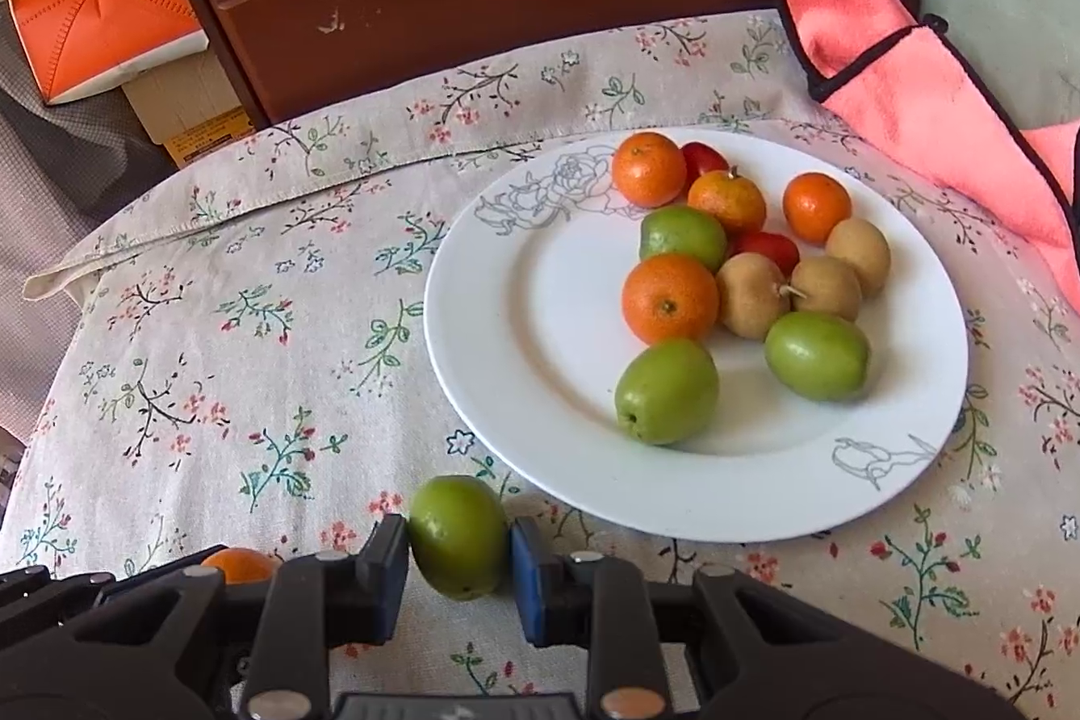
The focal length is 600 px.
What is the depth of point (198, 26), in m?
0.342
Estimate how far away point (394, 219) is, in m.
0.282
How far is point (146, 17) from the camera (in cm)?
33.0
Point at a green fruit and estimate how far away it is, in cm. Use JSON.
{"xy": [667, 394], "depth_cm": 15.7}
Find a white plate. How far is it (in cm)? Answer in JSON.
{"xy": [533, 343], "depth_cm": 20.6}
